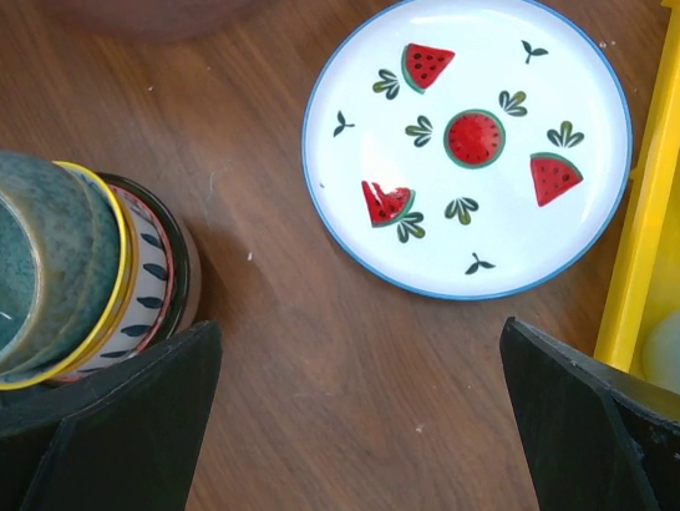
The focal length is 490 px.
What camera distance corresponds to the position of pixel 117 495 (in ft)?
0.290

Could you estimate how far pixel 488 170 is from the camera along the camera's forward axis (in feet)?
1.034

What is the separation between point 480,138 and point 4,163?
10.24 inches

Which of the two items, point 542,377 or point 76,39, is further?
point 76,39

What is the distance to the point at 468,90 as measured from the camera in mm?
325

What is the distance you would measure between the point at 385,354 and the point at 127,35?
0.309 m

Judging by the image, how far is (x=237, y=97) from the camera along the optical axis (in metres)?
0.367

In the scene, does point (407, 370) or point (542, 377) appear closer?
point (542, 377)

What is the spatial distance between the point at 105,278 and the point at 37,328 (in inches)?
1.54

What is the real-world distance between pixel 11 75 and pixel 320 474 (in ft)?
1.252

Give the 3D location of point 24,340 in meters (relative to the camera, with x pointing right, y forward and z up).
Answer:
(-0.132, 0.208, -0.036)

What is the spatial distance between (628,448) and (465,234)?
0.242 meters

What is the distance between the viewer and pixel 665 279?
0.307m

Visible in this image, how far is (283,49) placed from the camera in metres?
0.367

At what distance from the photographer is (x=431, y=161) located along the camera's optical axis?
322mm

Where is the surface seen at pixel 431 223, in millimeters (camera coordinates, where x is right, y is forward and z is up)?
(59, 315, 20)

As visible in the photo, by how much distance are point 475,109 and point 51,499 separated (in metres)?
0.314

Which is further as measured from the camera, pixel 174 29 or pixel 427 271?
pixel 174 29

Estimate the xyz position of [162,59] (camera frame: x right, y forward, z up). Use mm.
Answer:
(-134, 379, 148)

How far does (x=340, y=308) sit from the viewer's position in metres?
0.335

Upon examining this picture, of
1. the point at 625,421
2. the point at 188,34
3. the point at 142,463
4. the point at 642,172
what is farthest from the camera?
the point at 188,34

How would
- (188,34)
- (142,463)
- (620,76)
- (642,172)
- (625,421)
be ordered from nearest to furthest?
(625,421), (142,463), (642,172), (620,76), (188,34)

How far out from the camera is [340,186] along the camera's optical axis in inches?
12.80
